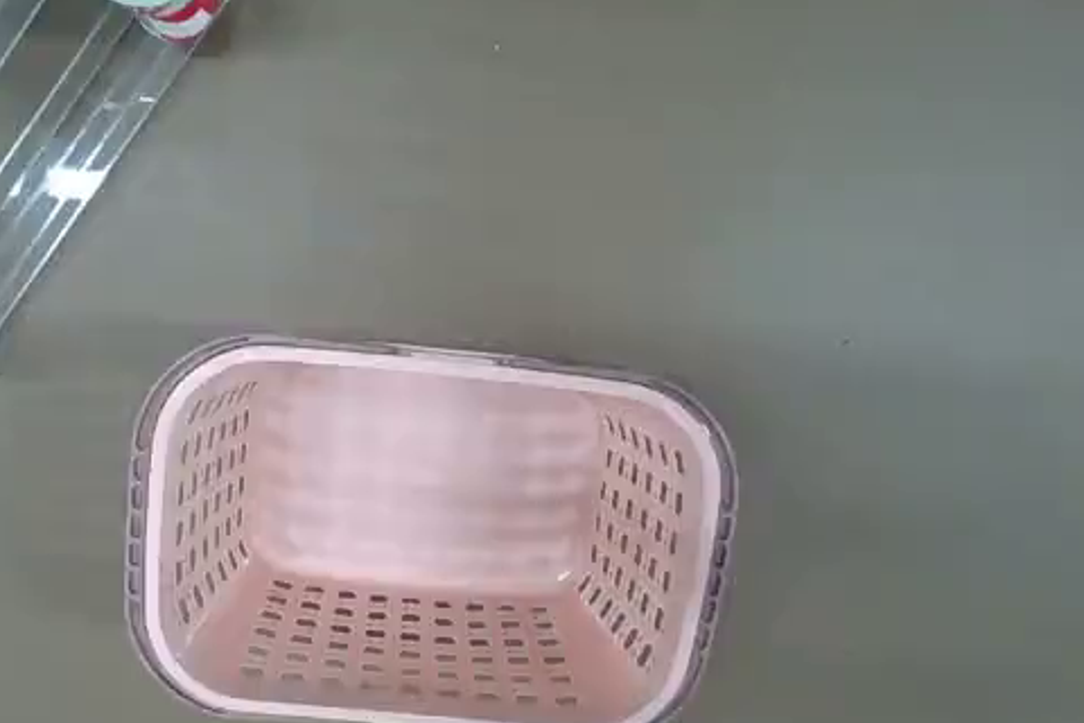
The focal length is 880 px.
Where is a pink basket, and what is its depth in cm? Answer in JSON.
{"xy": [436, 575], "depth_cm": 61.7}
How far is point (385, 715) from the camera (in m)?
0.46
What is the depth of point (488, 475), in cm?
60.3
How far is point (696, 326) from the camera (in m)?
0.59
